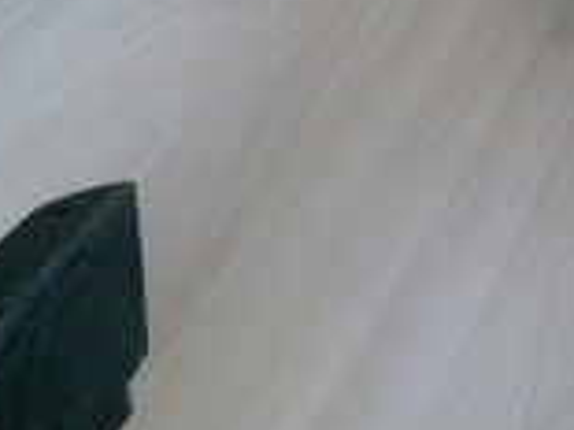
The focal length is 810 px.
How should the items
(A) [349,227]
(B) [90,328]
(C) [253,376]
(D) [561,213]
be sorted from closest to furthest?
(B) [90,328], (C) [253,376], (A) [349,227], (D) [561,213]

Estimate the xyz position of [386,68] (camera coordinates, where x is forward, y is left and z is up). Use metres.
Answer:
(0.310, -0.040, 0.057)

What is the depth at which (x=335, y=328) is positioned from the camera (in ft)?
0.873

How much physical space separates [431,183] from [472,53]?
2.61 inches

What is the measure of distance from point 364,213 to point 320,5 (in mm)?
88

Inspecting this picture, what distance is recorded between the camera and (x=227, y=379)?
250 millimetres

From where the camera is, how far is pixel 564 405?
0.913ft

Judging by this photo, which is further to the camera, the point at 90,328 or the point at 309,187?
the point at 309,187

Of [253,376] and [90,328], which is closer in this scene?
[90,328]

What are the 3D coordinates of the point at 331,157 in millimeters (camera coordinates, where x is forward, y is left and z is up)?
(289, -17, 21)

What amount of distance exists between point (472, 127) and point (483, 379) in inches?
3.89

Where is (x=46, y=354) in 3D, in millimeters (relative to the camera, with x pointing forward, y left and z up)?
(76, 21, -12)

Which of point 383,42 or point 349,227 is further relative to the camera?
point 383,42

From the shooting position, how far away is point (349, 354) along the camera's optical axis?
0.264m

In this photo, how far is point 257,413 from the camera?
249mm

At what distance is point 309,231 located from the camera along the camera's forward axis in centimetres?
27.6

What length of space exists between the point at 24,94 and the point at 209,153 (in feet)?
0.201

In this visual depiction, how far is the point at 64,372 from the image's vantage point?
3.12 inches

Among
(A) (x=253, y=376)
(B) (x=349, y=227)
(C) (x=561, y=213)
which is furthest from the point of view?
(C) (x=561, y=213)

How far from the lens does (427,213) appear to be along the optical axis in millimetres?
291

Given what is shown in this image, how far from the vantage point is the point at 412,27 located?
0.322 metres

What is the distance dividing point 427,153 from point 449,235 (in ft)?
0.108

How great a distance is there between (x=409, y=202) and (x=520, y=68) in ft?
0.289
